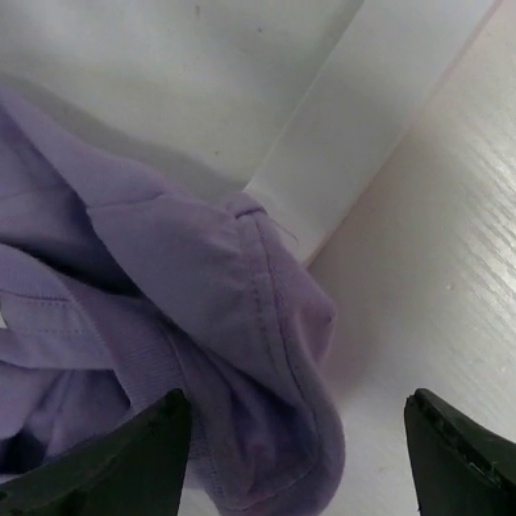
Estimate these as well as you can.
the cloth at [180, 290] sideways distance from gripper = Left: 3.2 cm
